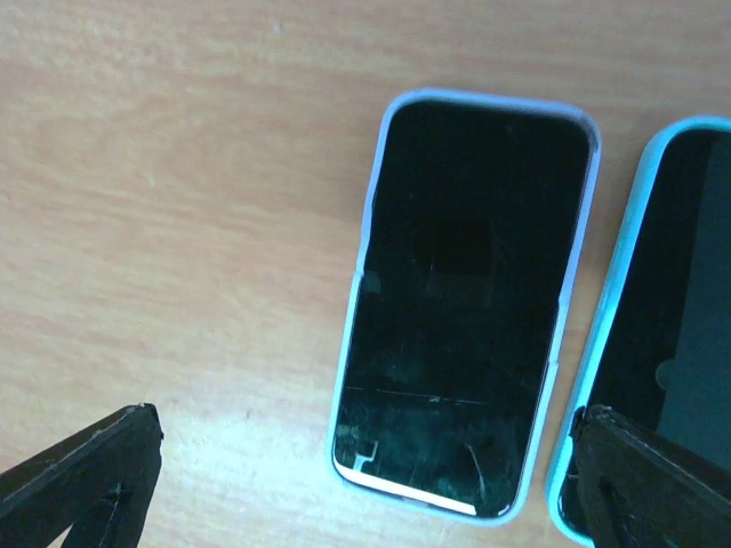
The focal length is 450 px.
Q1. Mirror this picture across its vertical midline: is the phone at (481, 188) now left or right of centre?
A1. Left.

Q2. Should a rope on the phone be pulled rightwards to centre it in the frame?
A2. No.

